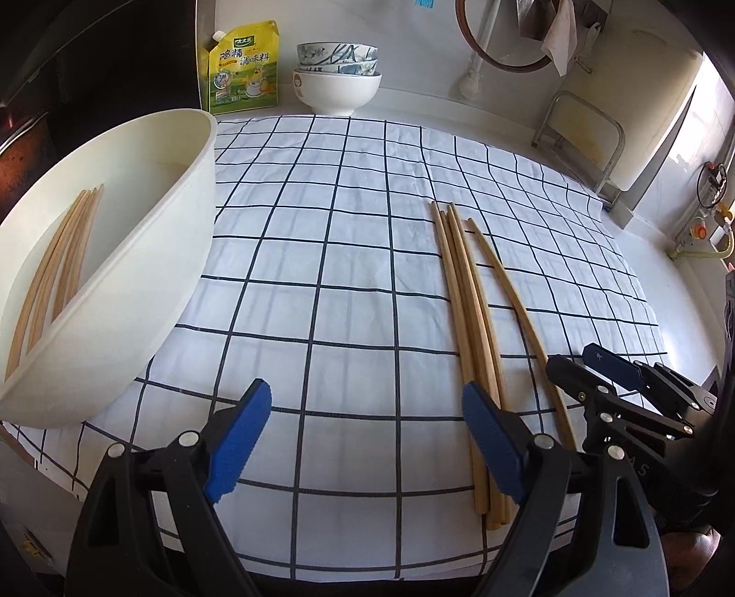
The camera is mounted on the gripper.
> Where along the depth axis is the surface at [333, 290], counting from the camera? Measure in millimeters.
170 millimeters
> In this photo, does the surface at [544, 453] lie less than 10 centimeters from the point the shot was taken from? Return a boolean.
True
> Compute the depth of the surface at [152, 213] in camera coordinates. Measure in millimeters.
80 millimeters
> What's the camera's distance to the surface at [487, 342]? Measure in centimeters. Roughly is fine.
16 centimeters
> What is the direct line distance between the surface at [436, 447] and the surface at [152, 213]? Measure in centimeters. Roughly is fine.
16 centimeters
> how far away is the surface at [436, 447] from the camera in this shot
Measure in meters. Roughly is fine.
0.12 meters
